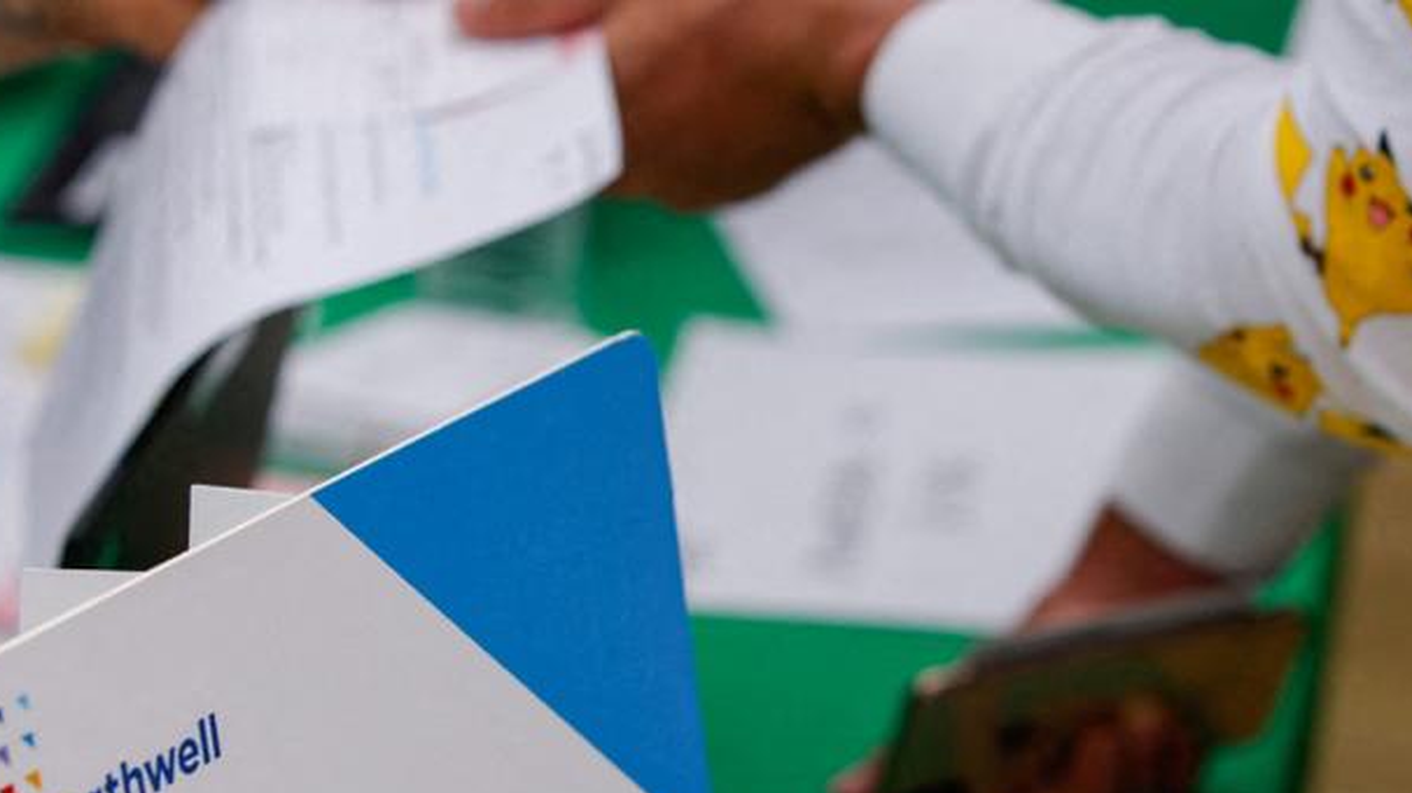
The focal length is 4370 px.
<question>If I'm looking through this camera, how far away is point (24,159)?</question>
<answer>195.8 cm</answer>
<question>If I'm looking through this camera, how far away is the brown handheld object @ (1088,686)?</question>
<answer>144.6 cm</answer>
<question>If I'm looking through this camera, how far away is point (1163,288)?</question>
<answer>122.1 cm</answer>
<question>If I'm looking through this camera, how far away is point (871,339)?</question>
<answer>183.2 cm</answer>
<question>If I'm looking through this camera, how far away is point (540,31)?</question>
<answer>131.2 cm</answer>
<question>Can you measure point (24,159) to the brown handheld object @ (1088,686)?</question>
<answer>70.1 cm</answer>
